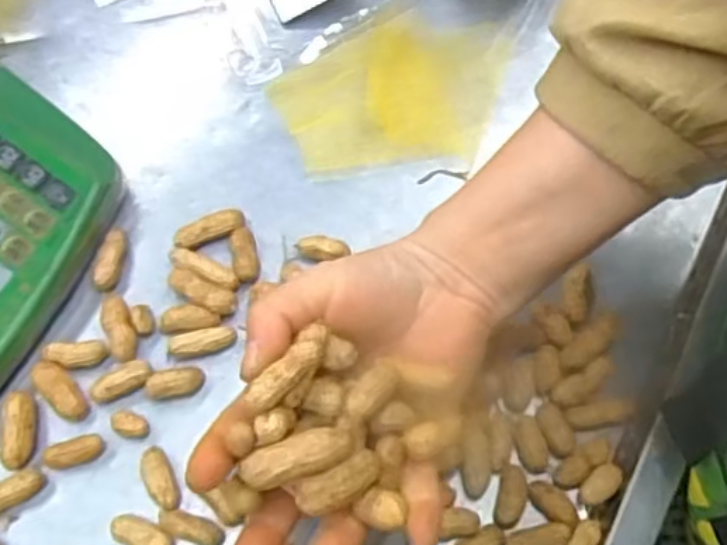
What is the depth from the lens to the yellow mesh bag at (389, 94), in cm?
50.7
